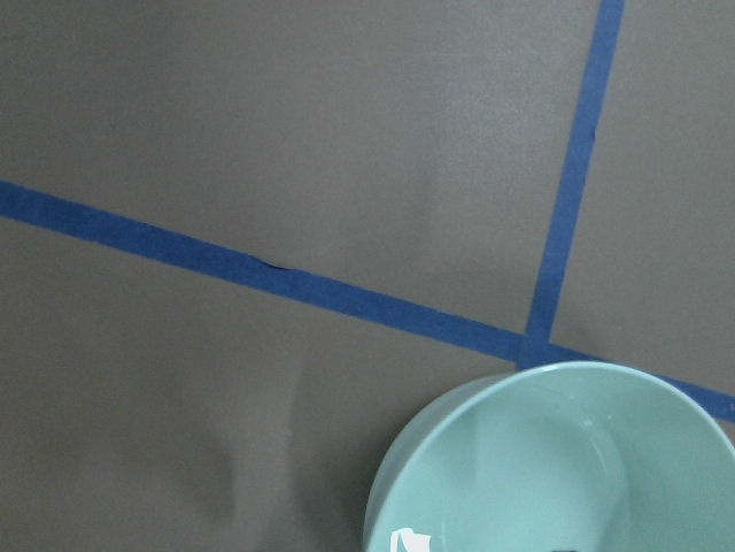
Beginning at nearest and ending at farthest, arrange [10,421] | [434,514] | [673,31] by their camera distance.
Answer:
[10,421]
[434,514]
[673,31]

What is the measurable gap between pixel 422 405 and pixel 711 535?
0.097 metres

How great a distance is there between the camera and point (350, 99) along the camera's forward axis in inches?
6.95

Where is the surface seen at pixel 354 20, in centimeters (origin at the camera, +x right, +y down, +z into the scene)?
(-0.4, -8.6, 17.7)

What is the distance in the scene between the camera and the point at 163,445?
0.164 m

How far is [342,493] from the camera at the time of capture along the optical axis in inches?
6.87

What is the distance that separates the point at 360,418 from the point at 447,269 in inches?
2.27

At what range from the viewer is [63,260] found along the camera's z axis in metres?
0.159

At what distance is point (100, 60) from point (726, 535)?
23.9 centimetres

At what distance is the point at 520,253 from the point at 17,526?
180 millimetres

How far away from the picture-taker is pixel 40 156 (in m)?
0.158

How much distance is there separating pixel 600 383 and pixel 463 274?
0.181ft

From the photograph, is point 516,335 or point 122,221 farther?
point 516,335

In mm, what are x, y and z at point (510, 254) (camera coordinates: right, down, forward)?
(50, -8, 187)

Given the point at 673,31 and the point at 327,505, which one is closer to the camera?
the point at 327,505

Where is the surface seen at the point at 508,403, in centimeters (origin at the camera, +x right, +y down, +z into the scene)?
(4.7, 4.2, 17.8)

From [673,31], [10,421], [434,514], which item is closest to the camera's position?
[10,421]

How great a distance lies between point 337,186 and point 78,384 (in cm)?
10.0

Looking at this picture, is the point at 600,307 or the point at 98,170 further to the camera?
the point at 600,307

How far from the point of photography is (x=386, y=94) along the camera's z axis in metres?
0.179

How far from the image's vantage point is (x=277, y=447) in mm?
171

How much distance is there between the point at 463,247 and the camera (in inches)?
7.24

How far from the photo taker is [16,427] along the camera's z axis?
15.6cm
